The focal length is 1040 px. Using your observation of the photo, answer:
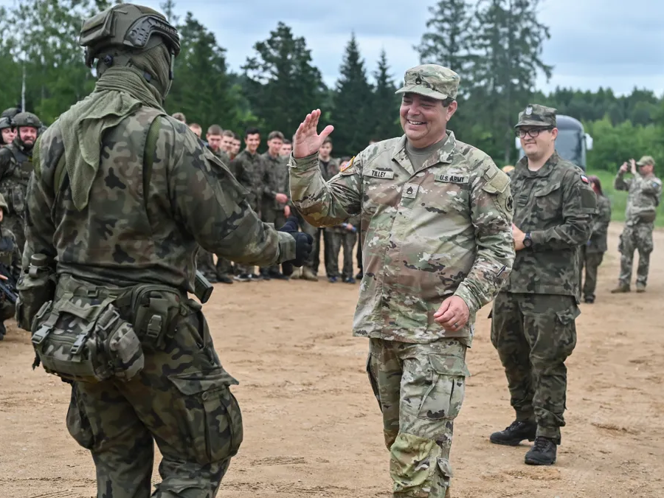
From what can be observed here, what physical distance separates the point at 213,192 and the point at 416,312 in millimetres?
1459

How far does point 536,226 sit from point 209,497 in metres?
3.61

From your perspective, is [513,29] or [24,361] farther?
[513,29]

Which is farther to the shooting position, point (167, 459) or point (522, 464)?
point (522, 464)

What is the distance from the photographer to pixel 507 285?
277 inches

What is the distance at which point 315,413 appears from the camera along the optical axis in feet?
28.3

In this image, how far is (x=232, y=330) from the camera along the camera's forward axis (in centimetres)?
1273

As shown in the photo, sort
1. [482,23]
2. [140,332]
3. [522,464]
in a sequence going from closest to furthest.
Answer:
[140,332] → [522,464] → [482,23]

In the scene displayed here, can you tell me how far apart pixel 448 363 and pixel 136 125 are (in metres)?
1.99

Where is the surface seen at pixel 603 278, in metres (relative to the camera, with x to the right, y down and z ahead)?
(5.25, 0.57, 20.08)

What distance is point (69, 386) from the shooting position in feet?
30.2

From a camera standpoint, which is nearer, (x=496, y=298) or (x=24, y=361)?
(x=496, y=298)

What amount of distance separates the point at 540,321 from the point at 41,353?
12.4ft

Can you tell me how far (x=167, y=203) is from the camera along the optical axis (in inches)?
163

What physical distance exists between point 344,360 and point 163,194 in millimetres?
7302

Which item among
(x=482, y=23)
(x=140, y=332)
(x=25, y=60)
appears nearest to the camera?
(x=140, y=332)

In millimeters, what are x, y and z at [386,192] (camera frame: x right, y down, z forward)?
(283, -292, 5360)

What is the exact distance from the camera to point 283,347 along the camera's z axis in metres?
11.8

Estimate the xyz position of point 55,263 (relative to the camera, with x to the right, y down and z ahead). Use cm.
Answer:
(-116, 6, 441)

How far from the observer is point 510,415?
29.1 feet

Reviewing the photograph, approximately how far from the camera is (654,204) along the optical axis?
17.3m

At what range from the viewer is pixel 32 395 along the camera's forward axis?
28.8ft

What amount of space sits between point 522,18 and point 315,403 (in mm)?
53393
